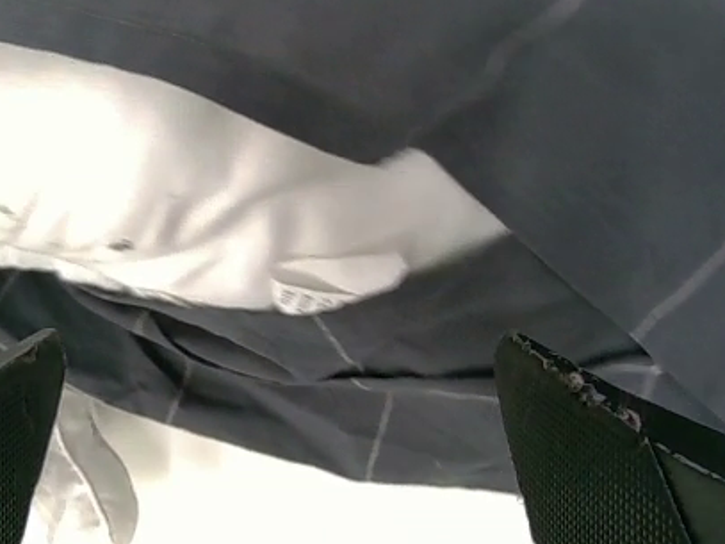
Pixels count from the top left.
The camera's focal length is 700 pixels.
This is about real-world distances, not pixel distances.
What distance is there between the point at (300, 528) and the point at (168, 535)? -> Approximately 8.5 cm.
please estimate depth for the point at (503, 482) -> Approximately 25.8 cm.
What distance separates the point at (300, 502) from the point at (0, 307)? -> Approximately 21.6 cm.
